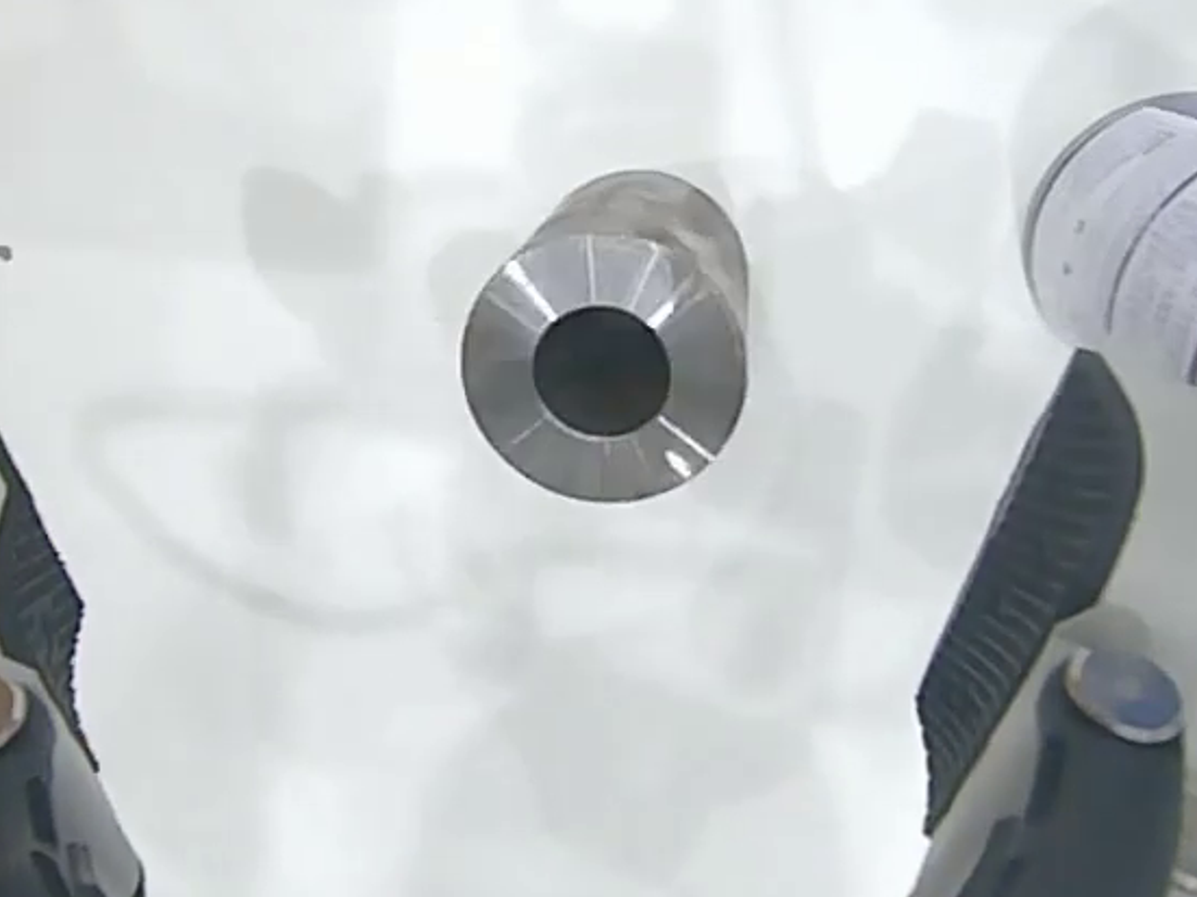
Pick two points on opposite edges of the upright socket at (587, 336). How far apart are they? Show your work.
True span ≈ 3.8 cm
Edges: (463, 336), (746, 336)
Span in pixels = 746 - 463 = 283 px
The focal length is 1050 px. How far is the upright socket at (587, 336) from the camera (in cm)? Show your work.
Depth = focal length * true span / span in pixels = 1050 * 3.8 / 283 = 14.1 cm
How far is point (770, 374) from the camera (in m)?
0.188
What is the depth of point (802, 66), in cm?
16.9
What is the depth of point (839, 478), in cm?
19.2
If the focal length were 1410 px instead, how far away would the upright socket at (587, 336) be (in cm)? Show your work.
Depth = focal length * true span / span in pixels = 1410 * 3.8 / 283 = 18.9 cm
